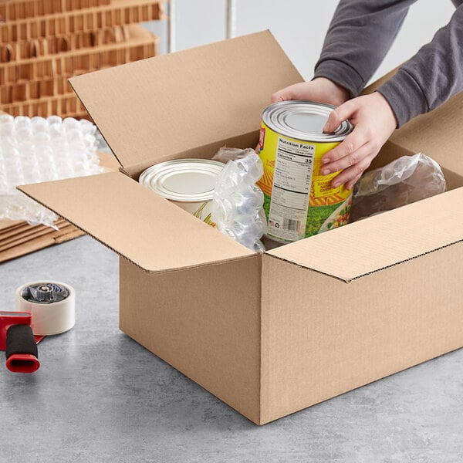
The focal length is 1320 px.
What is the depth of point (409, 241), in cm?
200.4
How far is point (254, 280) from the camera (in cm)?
201.8
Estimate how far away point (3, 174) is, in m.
2.705
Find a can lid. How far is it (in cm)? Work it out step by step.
Position in the image: (304, 121)
Endpoints: (262, 113), (352, 130)
Size in the image = √((352 - 262)² + (130 - 113)²) = 92 px
Physical size ≈ 15.7 cm
Depth = focal length × physical size / size in the image = 1320 × 15.7 / 92 = 225.3 cm
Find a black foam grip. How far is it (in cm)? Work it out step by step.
Position in the image: (20, 340)
Endpoints: (6, 332), (37, 352)
Size in the image = √((37 - 6)² + (352 - 332)²) = 37 px
Physical size ≈ 6.2 cm
Depth = focal length × physical size / size in the image = 1320 × 6.2 / 37 = 221.2 cm
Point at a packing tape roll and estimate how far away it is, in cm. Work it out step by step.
Position in the image: (49, 310)
Endpoints: (16, 297), (75, 320)
Size in the image = √((75 - 16)² + (320 - 297)²) = 63 px
Physical size ≈ 11.2 cm
Depth = focal length × physical size / size in the image = 1320 × 11.2 / 63 = 234.7 cm
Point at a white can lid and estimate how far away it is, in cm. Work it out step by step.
Position in the image: (183, 179)
Endpoints: (138, 180), (216, 178)
Size in the image = √((216 - 138)² + (180 - 178)²) = 78 px
Physical size ≈ 13.5 cm
Depth = focal length × physical size / size in the image = 1320 × 13.5 / 78 = 228.5 cm
